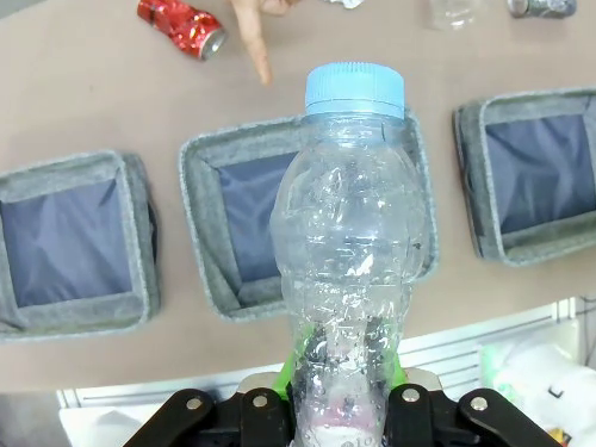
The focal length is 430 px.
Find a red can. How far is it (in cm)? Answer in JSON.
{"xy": [197, 32], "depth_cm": 49.1}
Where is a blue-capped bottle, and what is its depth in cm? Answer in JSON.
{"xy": [347, 223], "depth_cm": 10.3}
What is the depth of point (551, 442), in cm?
8.3
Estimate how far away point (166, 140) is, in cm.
54.3
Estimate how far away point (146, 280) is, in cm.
48.6
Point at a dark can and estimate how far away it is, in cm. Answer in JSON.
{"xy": [527, 1], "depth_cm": 52.4}
